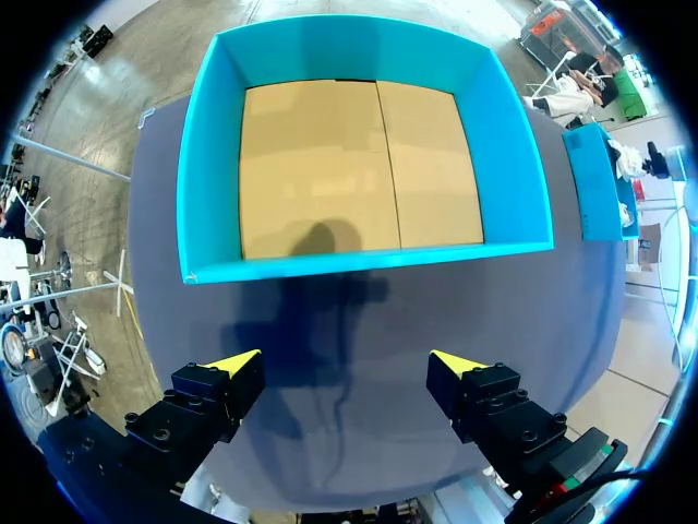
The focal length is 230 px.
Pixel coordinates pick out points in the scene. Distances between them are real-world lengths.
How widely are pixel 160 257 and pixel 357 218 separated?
306 millimetres

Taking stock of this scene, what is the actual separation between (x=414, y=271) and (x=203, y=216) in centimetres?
26.8

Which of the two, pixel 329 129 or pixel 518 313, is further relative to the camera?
pixel 518 313

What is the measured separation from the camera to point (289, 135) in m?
0.28

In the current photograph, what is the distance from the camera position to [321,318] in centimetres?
30.4

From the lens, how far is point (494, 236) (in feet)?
0.96

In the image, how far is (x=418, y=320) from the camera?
0.32 meters

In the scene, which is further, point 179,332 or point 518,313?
point 518,313

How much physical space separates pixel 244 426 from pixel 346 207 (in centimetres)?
39.7

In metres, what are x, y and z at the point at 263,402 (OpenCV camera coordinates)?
(-0.133, 0.214, 0.304)

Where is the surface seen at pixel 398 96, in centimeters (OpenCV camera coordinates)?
(8.2, -27.3, 28.9)

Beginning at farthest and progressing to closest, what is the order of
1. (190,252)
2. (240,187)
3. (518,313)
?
(518,313) → (240,187) → (190,252)

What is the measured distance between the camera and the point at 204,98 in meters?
0.15

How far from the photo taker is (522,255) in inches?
13.14

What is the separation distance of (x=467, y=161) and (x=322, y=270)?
1.021ft

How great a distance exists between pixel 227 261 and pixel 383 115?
296mm

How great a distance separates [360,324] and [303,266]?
0.581 ft

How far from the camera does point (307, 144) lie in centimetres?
28.3

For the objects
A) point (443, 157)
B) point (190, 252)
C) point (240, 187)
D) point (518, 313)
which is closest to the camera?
point (190, 252)

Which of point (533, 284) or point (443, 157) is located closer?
point (443, 157)

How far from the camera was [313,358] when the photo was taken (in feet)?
1.01

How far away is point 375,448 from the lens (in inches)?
13.01

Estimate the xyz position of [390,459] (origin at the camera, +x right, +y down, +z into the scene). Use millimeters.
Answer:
(88, 382, 337)
